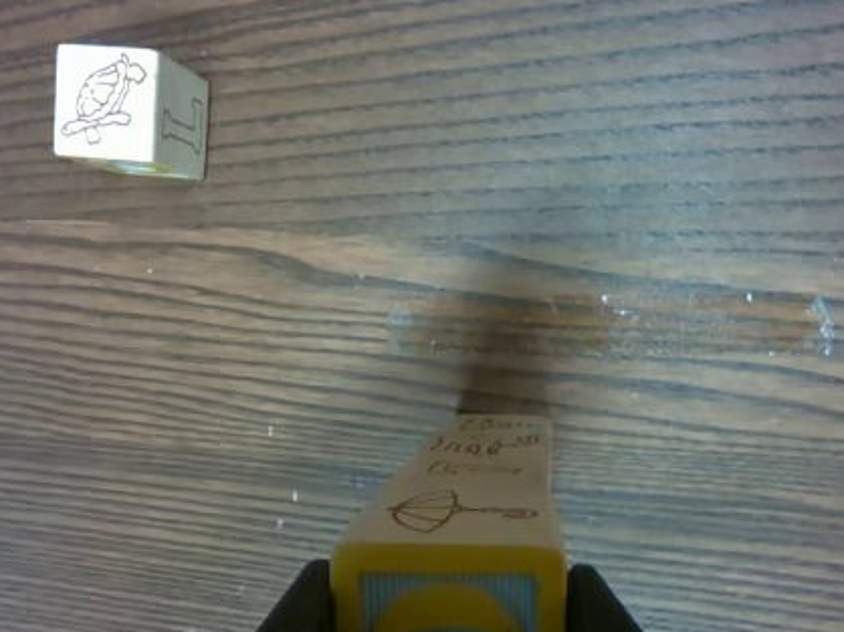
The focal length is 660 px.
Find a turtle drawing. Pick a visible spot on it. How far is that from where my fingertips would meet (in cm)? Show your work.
Where the fingertips would meet: pixel (471, 601), depth ~ 9.5 cm
Turtle drawing: pixel (99, 108), depth ~ 17.9 cm
Forward = object depth - fingertip depth = 17.9 - 9.5 = 8.4 cm
Right of the fingertips ~ -10.3 cm
Down from the fingertips ~ -10.4 cm
Straight-line distance = sqrt(forward**2 + right**2 + down**2) = sqrt(8.4**2 + (-10.3)**2 + (-10.4)**2) = 16.9 cm
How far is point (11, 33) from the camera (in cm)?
21.2
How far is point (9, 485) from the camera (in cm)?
22.6
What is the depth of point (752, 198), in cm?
18.8
